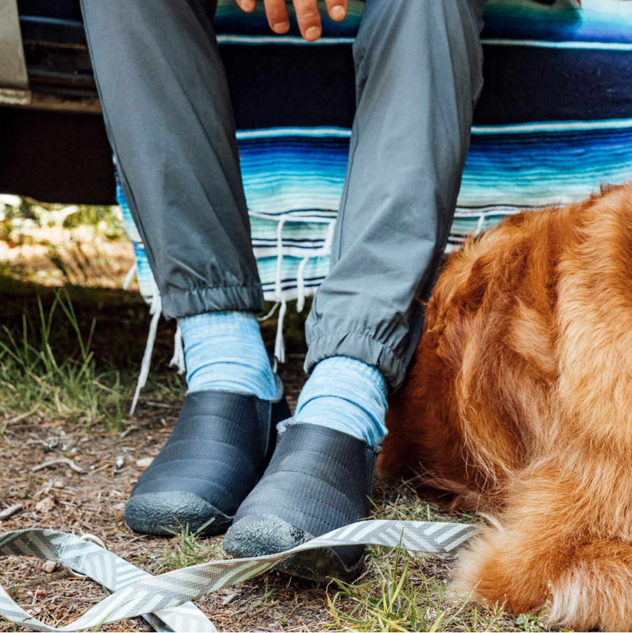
Prompt: From the light blue sock seen at (x=227, y=354), how far is the surface at (x=591, y=93) (inches)?
Response: 23.0 in

Prompt: Work out whether the light blue sock seen at (x=227, y=354) or the shoe sole seen at (x=285, y=540) is the more distant one.
Response: the light blue sock

Prompt: How much is the distance from the white fringe tassel seen at (x=149, y=346) to the gray slip-on shoe seen at (x=206, y=463) (inches)?
Response: 12.3 in

Prompt: Which is further into the scene, the white fringe tassel seen at (x=149, y=346) or the elastic pant cuff seen at (x=358, y=352)?
Response: the white fringe tassel

Prompt: When you look at this picture and think about how far things are from the camera, which would you say is nearer, the surface at (x=266, y=492) or the surface at (x=591, y=93)?
Response: the surface at (x=266, y=492)

Prompt: Say the depth of the gray slip-on shoe seen at (x=206, y=463). Report lengths in inches.
Response: 40.6 in

Prompt: From where this photo was taken, how far away is the surface at (x=617, y=283) (inches)?
Response: 35.3 in

